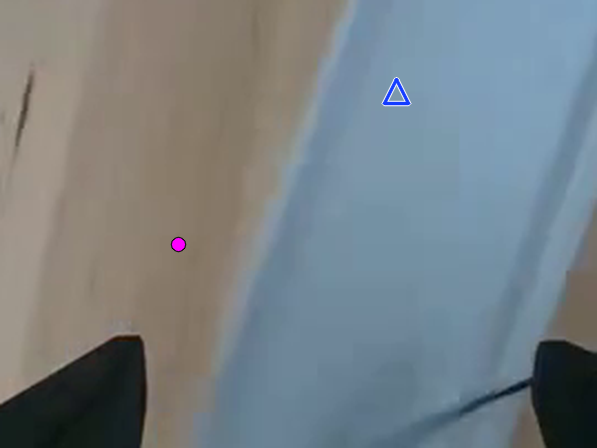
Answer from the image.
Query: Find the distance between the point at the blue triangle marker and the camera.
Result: Approximately 145 mm.
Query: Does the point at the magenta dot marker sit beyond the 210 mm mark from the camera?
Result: No.
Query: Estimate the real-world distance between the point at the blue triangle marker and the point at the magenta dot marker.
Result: Approximately 55 mm.
